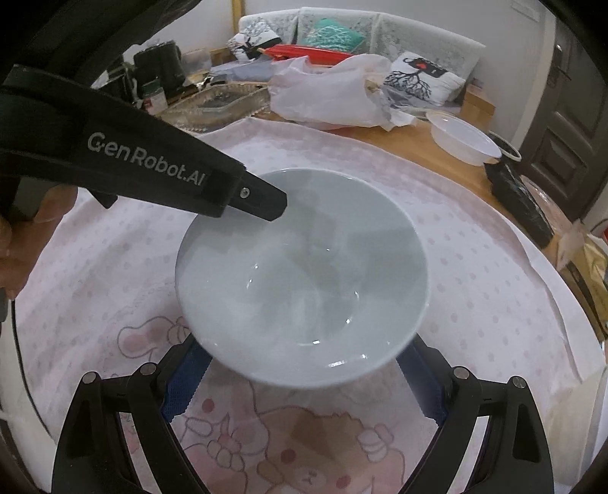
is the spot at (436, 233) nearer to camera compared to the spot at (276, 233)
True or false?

False.

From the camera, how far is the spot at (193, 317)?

Looks like 3.4 inches.

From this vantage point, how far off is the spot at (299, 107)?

About 9.8 inches.

